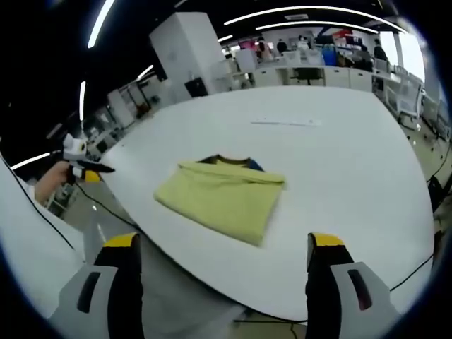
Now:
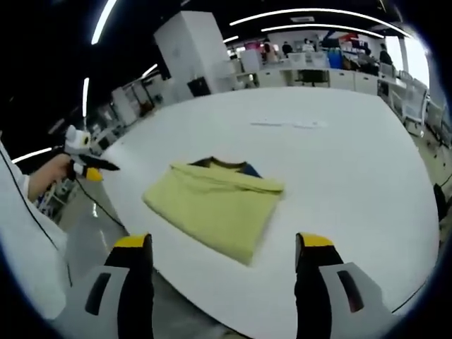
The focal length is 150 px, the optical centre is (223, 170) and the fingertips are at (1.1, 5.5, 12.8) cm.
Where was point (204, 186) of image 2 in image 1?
[213, 181]
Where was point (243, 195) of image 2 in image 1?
[249, 187]
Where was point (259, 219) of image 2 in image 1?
[265, 207]
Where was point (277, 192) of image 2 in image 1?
[279, 183]
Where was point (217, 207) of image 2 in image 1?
[227, 199]
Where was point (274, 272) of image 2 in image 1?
[281, 251]
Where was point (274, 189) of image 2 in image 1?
[276, 180]
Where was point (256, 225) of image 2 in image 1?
[263, 212]
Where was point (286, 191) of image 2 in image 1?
[287, 182]
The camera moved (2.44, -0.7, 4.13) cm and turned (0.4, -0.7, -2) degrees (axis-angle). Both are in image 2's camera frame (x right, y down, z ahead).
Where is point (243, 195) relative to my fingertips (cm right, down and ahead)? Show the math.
In image 1: (249, 187)
Lens distortion: small
Corrected for the turn = (249, 187) rotated by (-0.4, 0.7, 2) degrees = (250, 189)
Disparity in x = 250 - 243 = 7 px, too small to triangulate
Estimated depth ≈ 31.6 cm
Right of the camera ≈ 4.2 cm
Down from the camera ≈ 5.5 cm
Offset = (right, down, depth) - fingertips = (4.2, 5.5, 31.6) - (1.1, 5.5, 12.8) = (3.1, 0.0, 18.8) cm
Would closing now pinch that exact spot? no
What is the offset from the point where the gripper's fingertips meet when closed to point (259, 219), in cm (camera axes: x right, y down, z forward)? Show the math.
In image 1: (265, 207)
Lens distortion: small
Corrected for the turn = (265, 207) rotated by (-0.4, 0.7, 2) degrees = (266, 210)
Disparity in y = 210 - 219 = -9 px, too small to triangulate
Estimated depth ≈ 26.5 cm
Right of the camera ≈ 6.7 cm
Down from the camera ≈ 9.2 cm
Offset = (right, down, depth) - fingertips = (6.7, 9.2, 26.5) - (1.1, 5.5, 12.8) = (5.6, 3.7, 13.7) cm
Would closing now pinch that exact spot? no
